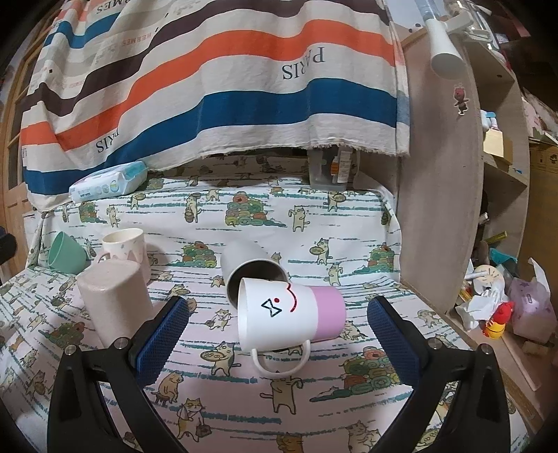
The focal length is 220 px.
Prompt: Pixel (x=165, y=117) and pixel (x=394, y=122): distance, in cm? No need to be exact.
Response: They're about 45cm apart.

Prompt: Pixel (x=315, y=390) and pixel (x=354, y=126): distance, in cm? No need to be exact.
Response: They're about 35cm apart.

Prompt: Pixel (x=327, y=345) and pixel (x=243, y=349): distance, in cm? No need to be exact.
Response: They're about 10cm apart.

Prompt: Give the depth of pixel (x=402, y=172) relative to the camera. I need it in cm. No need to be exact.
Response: Depth: 37cm.

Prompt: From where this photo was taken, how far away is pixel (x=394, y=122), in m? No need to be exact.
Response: Close to 0.31m.

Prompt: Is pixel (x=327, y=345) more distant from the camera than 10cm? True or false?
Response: true

